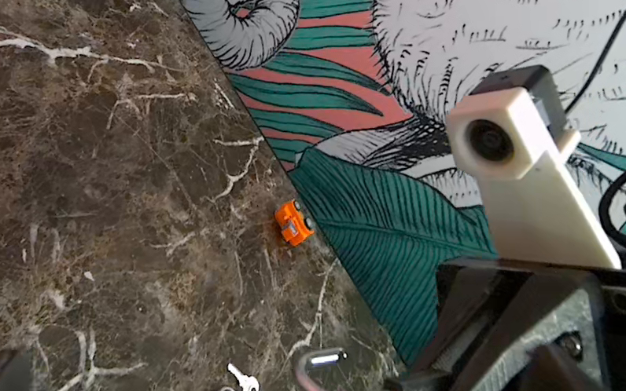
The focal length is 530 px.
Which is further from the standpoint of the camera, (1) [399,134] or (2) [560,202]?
(1) [399,134]

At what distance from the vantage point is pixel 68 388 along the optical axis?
0.34 metres

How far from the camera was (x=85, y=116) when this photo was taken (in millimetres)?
447

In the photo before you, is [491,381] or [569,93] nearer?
[491,381]

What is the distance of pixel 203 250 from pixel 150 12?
0.30 meters

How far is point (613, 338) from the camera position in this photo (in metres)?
0.24

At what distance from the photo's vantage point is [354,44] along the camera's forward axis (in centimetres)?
72.6

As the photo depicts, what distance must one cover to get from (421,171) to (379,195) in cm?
6.9

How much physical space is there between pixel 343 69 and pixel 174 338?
43.7 cm

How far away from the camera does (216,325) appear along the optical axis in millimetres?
476

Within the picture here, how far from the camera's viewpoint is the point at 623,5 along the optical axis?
2.027 feet

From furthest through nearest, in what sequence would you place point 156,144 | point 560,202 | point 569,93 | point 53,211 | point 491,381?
point 569,93 → point 156,144 → point 53,211 → point 560,202 → point 491,381

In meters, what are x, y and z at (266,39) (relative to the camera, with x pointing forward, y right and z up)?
(0.762, -0.071, 0.219)

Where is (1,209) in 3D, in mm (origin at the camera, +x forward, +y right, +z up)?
(348, -209, -8)

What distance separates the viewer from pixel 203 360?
446 millimetres

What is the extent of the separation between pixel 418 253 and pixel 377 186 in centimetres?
10.2

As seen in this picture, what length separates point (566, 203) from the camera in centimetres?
23.3

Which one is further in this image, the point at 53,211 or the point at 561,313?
the point at 53,211

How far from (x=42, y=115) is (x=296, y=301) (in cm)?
31.7

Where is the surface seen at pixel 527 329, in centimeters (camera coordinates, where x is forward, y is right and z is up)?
(20.9, 7.5, -4.2)

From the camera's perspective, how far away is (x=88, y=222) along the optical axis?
403 millimetres

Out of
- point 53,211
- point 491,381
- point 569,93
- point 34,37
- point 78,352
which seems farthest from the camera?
point 569,93

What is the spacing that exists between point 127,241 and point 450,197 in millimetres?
458
